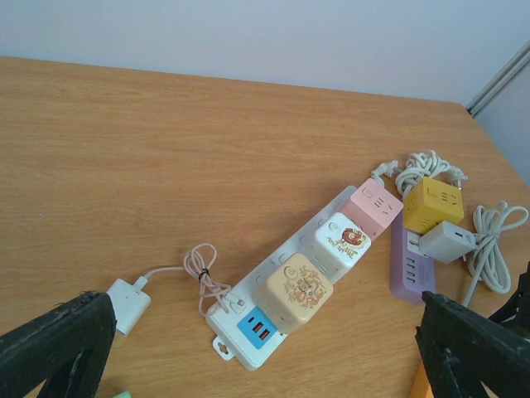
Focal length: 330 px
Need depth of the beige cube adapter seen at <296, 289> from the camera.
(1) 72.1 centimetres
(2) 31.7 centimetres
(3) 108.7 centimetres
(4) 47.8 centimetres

2

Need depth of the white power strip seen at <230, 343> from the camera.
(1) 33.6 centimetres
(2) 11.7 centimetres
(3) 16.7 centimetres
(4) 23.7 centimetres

1

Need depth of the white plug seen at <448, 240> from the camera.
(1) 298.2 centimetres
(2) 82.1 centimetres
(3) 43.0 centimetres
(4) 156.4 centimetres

3

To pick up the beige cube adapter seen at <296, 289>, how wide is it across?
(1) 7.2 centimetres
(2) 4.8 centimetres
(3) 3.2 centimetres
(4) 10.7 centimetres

1

